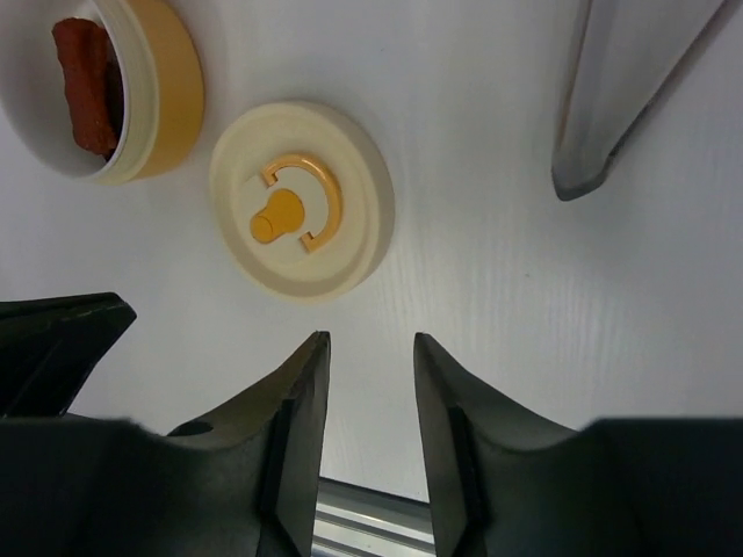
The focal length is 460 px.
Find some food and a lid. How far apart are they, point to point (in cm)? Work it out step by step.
Food: at (81, 41), depth ≈ 24.7 cm
Lid: at (303, 196), depth ≈ 25.3 cm
Difference across the image ≈ 14.8 cm
Depth difference = 25.3 - 24.7 = 0.6 cm
Straight-line distance = √(difference across the image² + depth difference²) = √(14.8² + 0.6²) = 14.8 cm
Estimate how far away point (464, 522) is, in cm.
6.6
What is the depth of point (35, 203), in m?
0.376
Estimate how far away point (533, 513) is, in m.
0.047
